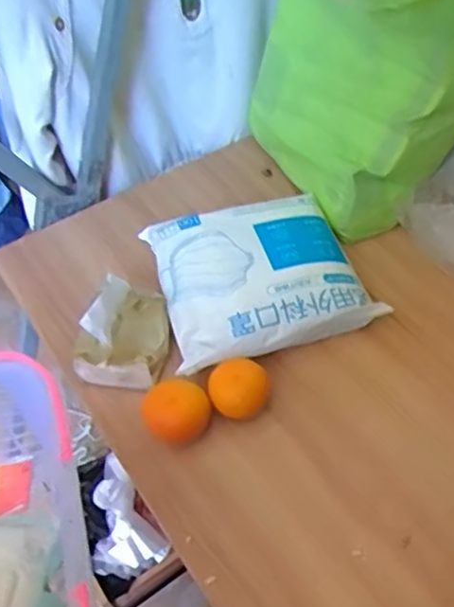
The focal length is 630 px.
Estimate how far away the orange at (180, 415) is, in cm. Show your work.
Edges: (140, 411), (212, 411)
Real size ~ 8.0 cm
Size in pixels = 212 - 140 = 72 px
Depth = focal length * real size / size in pixels = 630 * 8.0 / 72 = 70.0 cm
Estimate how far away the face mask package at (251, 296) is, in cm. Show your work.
Edges: (178, 366), (392, 310)
Real size ~ 28.3 cm
Size in pixels = sqrt((392 - 178)**2 + (366 - 310)**2) = 221 px
Depth = focal length * real size / size in pixels = 630 * 28.3 / 221 = 80.7 cm
